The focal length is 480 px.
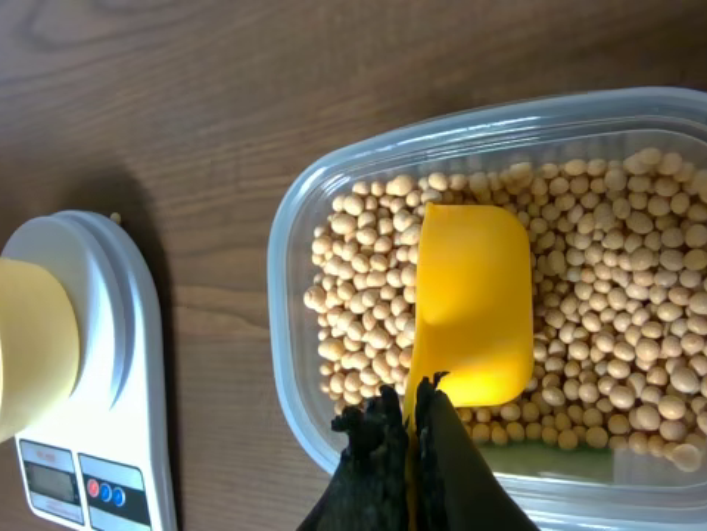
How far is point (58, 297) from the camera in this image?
29.6 centimetres

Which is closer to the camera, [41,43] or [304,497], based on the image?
[304,497]

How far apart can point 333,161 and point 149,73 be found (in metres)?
0.225

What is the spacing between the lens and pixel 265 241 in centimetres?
27.5

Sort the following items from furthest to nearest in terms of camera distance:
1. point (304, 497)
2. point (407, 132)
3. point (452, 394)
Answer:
point (304, 497)
point (407, 132)
point (452, 394)

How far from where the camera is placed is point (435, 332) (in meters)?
0.123

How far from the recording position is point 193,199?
305 millimetres

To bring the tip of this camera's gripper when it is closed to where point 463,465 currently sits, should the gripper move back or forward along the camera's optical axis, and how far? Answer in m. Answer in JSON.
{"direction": "back", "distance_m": 0.030}

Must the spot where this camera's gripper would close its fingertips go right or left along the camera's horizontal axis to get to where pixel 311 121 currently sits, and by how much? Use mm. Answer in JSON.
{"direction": "left", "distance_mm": 30}

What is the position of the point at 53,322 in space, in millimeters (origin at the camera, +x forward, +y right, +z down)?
(285, -169, 32)

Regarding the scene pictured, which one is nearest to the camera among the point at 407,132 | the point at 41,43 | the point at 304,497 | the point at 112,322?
the point at 407,132

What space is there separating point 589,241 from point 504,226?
0.033 m

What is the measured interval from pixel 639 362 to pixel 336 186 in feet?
0.370

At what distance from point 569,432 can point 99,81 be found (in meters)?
0.373

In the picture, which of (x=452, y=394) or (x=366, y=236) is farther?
(x=366, y=236)

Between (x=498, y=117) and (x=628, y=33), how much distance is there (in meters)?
0.087

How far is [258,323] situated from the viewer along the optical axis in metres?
0.279

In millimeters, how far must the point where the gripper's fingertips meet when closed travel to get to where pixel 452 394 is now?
36

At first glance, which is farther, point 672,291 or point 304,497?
point 304,497

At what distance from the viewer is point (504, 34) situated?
0.663ft

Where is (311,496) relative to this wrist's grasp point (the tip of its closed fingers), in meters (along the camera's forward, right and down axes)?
(0.167, -0.030, 0.091)

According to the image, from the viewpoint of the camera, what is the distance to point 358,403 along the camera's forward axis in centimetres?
17.5

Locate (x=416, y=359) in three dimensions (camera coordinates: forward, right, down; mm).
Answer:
(123, 16, 24)

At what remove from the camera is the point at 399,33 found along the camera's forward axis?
8.99 inches

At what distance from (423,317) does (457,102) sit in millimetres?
129

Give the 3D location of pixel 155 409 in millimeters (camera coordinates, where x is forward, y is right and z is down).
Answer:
(304, -120, 88)

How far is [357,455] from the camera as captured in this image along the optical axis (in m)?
0.075
